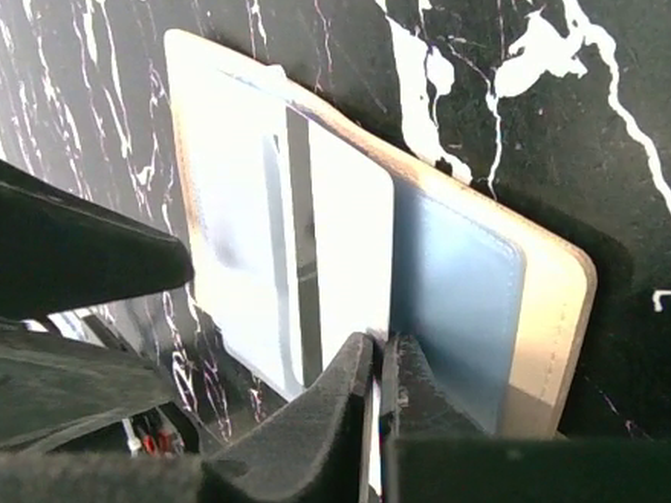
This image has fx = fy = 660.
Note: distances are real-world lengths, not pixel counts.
How far is the spot at pixel (x=480, y=363) located from the spot at pixel (x=353, y=159)? roughly 52mm
At what distance from the camera does the spot at pixel (x=159, y=176) appear? roughly 281mm
Please determine how far apart the spot at pixel (x=580, y=106) and the spot at pixel (x=526, y=363) are. roughly 47mm
